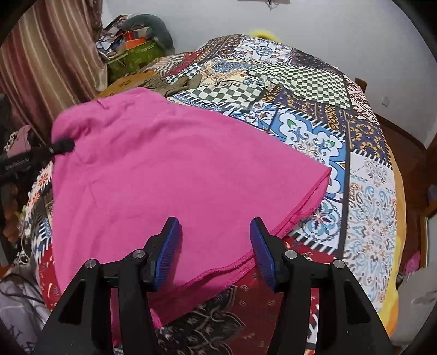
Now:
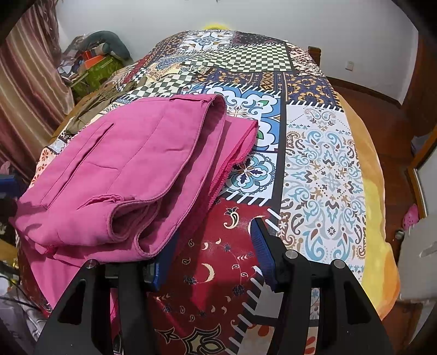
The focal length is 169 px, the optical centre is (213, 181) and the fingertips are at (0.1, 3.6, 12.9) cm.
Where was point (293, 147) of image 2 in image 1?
[354, 199]
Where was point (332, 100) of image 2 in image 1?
[385, 155]
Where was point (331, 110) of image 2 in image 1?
[384, 167]
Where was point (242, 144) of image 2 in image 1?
[318, 190]
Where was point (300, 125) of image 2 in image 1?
[360, 177]
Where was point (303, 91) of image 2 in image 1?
[364, 140]
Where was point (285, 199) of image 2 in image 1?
[346, 250]
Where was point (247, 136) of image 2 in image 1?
[321, 182]
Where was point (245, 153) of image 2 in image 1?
[319, 199]
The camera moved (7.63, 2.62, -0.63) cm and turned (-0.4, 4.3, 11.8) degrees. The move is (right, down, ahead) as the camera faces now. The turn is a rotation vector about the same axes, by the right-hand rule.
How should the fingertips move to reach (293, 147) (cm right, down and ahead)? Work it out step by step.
Match in image 1: (354, 199)
Lens distortion: too large to triangulate
Depth ≈ 17.9 cm
Right of the camera ≈ 9.4 cm
Down from the camera ≈ -4.0 cm
From the fingertips = (right, down, depth) − fingertips = (9.4, -4.0, 17.9) − (0.1, 3.6, 12.9) = (9.3, -7.6, 5.0) cm
Between the fingers? no
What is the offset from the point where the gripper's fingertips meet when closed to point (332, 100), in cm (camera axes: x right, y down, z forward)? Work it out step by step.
Match in image 1: (385, 155)
Lens distortion: too large to triangulate
Depth ≈ 19.9 cm
Right of the camera ≈ 19.2 cm
Down from the camera ≈ -13.1 cm
From the fingertips = (right, down, depth) − fingertips = (19.2, -13.1, 19.9) − (0.1, 3.6, 12.9) = (19.1, -16.7, 7.0) cm
Between the fingers? no
